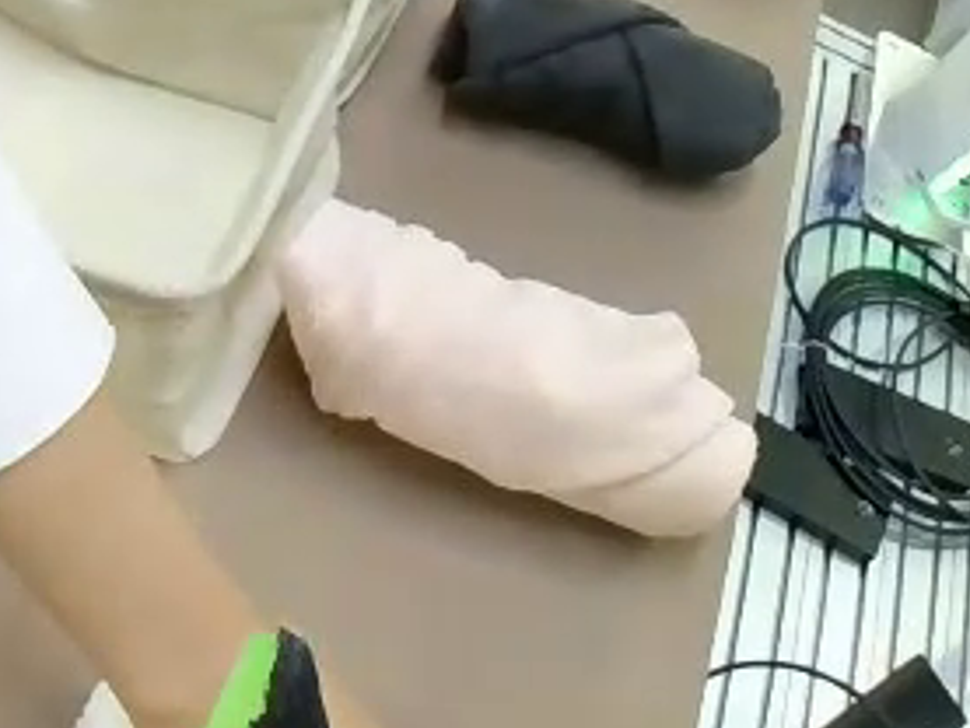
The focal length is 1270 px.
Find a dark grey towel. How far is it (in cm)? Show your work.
Location: (551, 54)
Opposite edges: (448, 24), (779, 127)
Size in pixels = √((779 - 448)² + (127 - 24)²) = 347 px
True size ≈ 20.7 cm
Distance from the camera = focal length × true size / size in pixels = 1270 × 20.7 / 347 = 75.8 cm
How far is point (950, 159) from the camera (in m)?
1.05
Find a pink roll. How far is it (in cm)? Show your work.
Location: (576, 400)
Opposite edges: (288, 298), (752, 457)
Size in pixels = √((752 - 288)² + (457 - 298)²) = 490 px
True size ≈ 22.8 cm
Distance from the camera = focal length × true size / size in pixels = 1270 × 22.8 / 490 = 59.1 cm
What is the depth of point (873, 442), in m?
0.91
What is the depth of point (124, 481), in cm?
38.4
